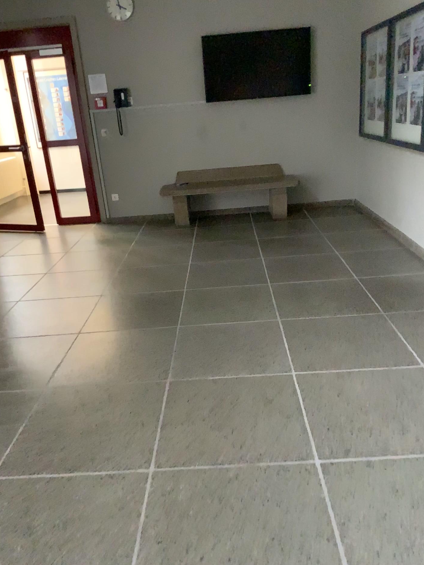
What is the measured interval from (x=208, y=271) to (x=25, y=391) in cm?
204

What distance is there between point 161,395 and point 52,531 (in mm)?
883

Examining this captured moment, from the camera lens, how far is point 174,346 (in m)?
3.03

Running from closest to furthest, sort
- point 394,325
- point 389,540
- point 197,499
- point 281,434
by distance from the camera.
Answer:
1. point 389,540
2. point 197,499
3. point 281,434
4. point 394,325

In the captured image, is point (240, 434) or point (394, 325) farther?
point (394, 325)

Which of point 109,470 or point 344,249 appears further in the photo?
point 344,249

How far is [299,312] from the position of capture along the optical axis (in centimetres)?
335

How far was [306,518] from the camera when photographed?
5.64ft

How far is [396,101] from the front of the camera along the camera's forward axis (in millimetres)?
4470

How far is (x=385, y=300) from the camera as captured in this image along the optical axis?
340 cm

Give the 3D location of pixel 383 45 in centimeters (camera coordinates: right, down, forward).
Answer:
(165, -228, 460)

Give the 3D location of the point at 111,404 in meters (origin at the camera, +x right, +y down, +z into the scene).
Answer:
(-0.52, 0.63, 2.47)

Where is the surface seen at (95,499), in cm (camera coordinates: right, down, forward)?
(-45, 84, 187)

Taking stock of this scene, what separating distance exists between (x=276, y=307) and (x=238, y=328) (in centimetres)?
40

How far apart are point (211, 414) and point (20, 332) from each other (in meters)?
1.73

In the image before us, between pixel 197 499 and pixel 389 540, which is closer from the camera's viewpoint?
pixel 389 540

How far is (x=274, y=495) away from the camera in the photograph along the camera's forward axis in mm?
1824

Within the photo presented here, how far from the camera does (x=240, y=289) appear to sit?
3840 mm

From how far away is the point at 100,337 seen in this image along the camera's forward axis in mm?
3223

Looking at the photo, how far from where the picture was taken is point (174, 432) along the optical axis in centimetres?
223

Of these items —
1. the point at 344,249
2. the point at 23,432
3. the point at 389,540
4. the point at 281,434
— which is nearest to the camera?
the point at 389,540

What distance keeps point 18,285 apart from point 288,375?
9.24ft

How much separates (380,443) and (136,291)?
7.93 ft
